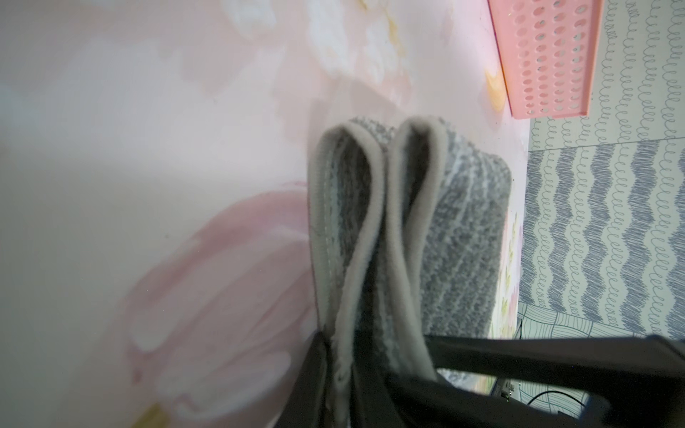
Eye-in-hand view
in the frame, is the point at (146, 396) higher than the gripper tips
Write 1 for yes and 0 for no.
0
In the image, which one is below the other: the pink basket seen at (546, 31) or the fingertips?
the fingertips
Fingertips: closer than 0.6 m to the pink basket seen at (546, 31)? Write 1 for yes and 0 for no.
1
